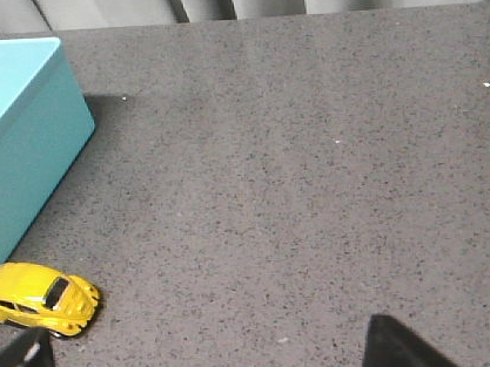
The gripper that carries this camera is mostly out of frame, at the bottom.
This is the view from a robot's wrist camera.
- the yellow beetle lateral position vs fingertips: 13.8 cm to the left
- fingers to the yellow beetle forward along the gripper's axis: 28.0 cm
